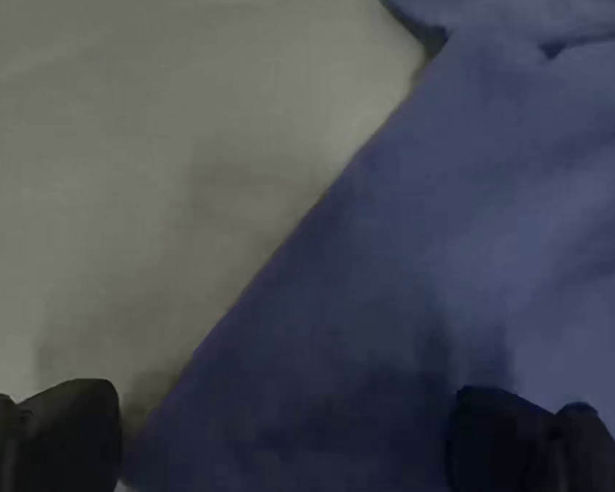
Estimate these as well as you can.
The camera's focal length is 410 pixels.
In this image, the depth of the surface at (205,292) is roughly 12 cm.
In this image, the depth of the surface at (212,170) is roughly 13 cm.
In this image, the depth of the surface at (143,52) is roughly 15 cm.
